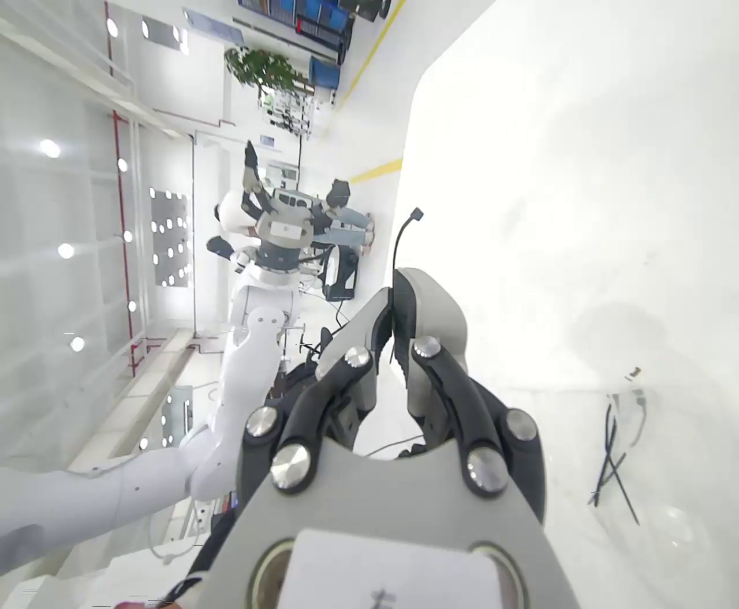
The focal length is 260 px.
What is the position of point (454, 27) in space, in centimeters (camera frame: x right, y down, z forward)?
(38.1, -155.9, 155.6)

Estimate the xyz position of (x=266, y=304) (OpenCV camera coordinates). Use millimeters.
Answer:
(-201, 32, 410)

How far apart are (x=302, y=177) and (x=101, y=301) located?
4.625 m

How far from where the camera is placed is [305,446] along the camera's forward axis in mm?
61

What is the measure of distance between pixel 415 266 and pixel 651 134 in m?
0.333

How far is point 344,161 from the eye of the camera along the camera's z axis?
12.129 feet

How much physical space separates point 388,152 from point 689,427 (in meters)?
2.606

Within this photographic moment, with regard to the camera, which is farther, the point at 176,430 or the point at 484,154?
the point at 176,430

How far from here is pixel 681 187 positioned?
167 mm

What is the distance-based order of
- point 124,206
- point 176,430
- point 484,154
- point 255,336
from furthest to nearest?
1. point 124,206
2. point 176,430
3. point 255,336
4. point 484,154

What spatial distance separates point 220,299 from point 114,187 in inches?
113.42

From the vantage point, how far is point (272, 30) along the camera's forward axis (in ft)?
12.175

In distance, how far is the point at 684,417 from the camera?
6.22 inches

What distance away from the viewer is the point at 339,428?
0.252 ft

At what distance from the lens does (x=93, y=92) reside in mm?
4386

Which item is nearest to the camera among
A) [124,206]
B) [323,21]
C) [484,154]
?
[484,154]

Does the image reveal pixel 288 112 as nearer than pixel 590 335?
No

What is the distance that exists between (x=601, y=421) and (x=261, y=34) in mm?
5569

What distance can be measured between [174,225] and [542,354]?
747.0 cm

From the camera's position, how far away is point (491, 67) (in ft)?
1.121

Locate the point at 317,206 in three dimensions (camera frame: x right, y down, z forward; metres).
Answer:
(-0.111, -0.116, 0.382)

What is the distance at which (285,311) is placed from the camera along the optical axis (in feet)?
1.388

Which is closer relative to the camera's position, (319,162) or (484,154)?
(484,154)
